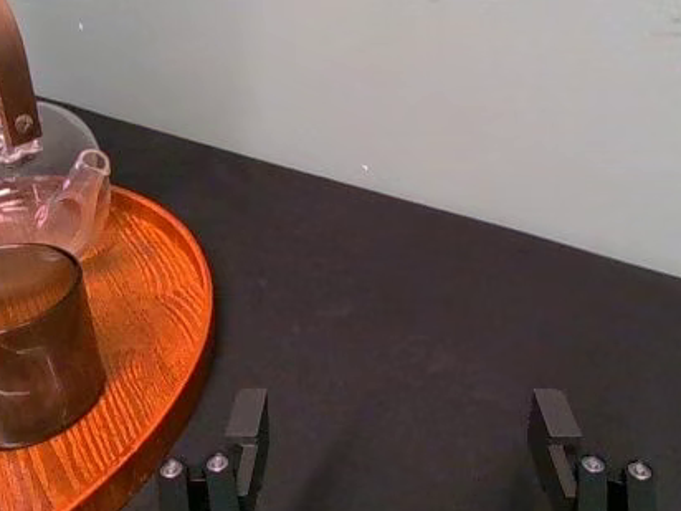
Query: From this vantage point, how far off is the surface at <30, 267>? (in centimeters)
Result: 29.2 cm
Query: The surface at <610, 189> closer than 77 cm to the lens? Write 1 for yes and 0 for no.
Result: 1
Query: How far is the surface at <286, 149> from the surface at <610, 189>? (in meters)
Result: 0.244 m
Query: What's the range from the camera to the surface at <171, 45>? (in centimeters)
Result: 52.5 cm
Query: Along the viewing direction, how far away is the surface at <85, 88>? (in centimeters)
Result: 60.4 cm
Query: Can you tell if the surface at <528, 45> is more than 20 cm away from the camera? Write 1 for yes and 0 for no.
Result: 1
